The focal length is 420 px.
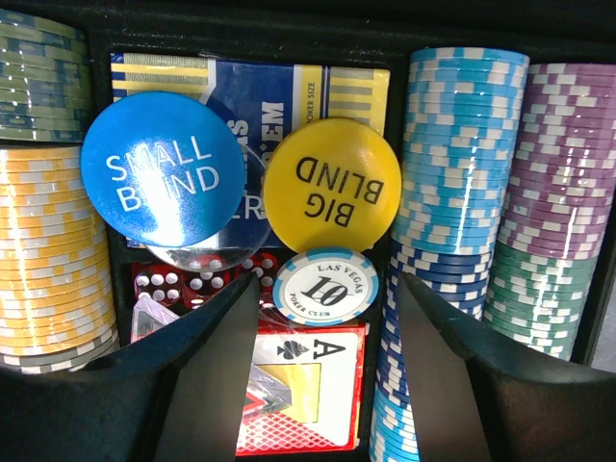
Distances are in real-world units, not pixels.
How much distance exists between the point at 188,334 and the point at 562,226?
0.130 meters

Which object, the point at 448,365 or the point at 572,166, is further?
the point at 572,166

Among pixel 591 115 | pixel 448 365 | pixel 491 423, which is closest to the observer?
pixel 491 423

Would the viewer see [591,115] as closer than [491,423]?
No

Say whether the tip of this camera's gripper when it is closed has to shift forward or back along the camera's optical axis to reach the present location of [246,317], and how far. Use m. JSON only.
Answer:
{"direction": "back", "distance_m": 0.025}

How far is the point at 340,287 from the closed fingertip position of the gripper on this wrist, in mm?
9

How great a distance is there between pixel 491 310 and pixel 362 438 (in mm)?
83

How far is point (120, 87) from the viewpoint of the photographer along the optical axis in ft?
0.446

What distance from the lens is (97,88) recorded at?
137 mm

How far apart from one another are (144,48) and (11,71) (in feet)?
0.121

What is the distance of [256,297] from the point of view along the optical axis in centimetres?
13.8

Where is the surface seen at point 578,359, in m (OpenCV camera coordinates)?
(0.121, 0.057, 0.177)

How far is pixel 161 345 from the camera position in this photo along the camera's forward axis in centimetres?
8.6

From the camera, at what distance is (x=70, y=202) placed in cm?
13.4

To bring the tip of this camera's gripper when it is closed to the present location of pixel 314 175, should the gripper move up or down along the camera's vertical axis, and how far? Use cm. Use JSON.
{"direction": "up", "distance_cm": 3.7}

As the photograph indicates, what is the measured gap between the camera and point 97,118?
12.8cm

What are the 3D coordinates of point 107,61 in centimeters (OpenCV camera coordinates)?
(-6.3, -5.4, 13.5)

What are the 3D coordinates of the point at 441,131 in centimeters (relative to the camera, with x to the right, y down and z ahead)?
(4.3, -3.2, 13.3)

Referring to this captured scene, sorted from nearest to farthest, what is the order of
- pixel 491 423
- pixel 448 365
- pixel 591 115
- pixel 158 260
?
pixel 491 423
pixel 448 365
pixel 591 115
pixel 158 260

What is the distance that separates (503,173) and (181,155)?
106mm

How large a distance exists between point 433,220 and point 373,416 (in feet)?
0.316

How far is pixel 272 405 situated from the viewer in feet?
0.556

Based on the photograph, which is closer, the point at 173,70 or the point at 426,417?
the point at 426,417

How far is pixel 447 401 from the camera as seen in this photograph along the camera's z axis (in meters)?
0.082

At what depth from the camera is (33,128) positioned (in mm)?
122

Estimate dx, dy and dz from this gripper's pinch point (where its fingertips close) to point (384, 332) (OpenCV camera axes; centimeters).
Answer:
(2.4, 2.3, 2.0)

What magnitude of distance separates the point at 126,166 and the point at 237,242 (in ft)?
0.144
